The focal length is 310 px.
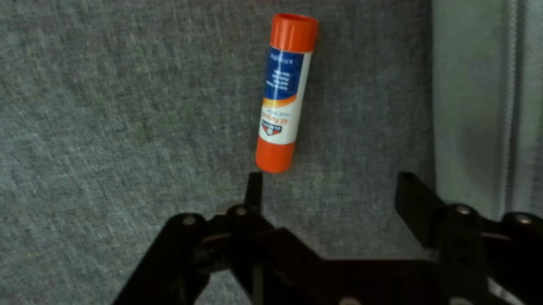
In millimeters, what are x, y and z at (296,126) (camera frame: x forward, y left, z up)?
(209, -16, 19)

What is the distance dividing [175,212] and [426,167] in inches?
8.45

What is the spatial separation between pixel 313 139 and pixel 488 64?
0.118m

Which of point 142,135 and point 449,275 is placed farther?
point 142,135

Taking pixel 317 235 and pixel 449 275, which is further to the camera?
pixel 317 235

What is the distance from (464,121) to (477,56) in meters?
0.040

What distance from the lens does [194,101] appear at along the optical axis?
21.1cm

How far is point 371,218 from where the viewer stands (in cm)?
28.3

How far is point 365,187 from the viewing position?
0.873 ft

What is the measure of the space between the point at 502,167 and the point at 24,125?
28.9 centimetres

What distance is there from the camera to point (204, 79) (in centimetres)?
20.5

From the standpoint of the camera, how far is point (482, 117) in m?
0.163

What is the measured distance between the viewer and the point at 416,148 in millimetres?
255

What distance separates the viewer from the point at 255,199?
0.133 m

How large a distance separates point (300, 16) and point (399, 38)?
0.241 feet

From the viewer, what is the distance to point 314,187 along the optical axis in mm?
261

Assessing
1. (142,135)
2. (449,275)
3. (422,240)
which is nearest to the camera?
(449,275)

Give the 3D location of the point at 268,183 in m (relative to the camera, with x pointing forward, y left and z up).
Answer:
(0.255, 0.004, -0.024)

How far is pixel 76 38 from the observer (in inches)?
7.50

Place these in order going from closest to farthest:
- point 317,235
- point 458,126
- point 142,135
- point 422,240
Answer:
point 422,240 → point 458,126 → point 142,135 → point 317,235

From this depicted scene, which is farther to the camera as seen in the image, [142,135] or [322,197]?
[322,197]

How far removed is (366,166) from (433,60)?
3.61 inches

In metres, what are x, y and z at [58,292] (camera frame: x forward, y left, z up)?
(0.266, 0.183, -0.118)
